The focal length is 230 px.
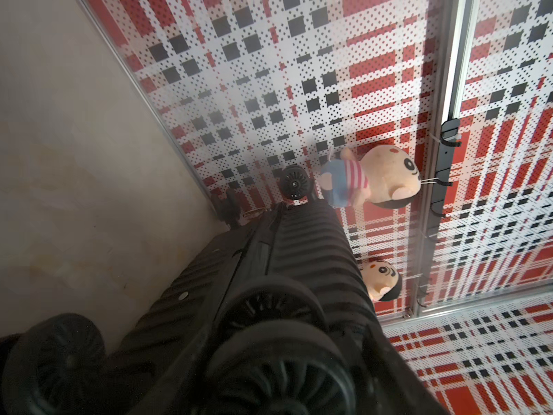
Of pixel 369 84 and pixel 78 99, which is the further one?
pixel 369 84

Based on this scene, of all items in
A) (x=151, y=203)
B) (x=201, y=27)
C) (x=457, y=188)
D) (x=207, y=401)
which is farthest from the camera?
(x=457, y=188)

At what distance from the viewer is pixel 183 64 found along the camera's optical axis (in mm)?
354

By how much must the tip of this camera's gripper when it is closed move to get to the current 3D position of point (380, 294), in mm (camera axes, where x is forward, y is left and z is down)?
(504, -268, 164)

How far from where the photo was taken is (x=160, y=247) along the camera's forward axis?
0.288m

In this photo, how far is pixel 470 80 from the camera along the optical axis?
1.190 feet

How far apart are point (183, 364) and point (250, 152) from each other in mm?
417

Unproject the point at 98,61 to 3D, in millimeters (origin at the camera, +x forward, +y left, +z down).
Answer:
(273, 202, -156)

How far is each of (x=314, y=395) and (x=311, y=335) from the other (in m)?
0.015

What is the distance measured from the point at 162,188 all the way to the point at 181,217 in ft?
0.157

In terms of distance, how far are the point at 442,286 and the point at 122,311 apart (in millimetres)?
906

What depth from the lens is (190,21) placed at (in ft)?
1.051

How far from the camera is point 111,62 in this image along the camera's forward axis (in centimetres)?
29.4

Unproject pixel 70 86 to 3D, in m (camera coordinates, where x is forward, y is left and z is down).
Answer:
(0.228, 0.194, -0.107)

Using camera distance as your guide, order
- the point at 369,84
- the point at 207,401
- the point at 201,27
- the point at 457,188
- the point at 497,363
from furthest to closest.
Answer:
the point at 497,363 > the point at 457,188 > the point at 369,84 > the point at 201,27 > the point at 207,401

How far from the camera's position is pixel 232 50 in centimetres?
34.4

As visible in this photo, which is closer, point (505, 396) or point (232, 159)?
point (232, 159)

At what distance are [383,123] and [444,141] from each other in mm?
103

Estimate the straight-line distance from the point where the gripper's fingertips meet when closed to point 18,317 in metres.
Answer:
0.175

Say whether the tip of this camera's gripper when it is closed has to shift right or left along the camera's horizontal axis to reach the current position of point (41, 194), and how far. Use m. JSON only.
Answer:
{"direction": "left", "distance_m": 0.180}

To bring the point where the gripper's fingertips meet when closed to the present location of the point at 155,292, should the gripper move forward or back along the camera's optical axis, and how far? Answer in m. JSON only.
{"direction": "forward", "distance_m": 0.167}

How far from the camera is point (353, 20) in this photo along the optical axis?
0.318m

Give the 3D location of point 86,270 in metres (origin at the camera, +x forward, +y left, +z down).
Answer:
(0.199, 0.155, 0.049)

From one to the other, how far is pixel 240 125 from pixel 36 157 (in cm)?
28.2

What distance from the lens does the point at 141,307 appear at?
24.1cm

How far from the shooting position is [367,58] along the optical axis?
0.349m

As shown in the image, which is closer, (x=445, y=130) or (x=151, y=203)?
(x=151, y=203)
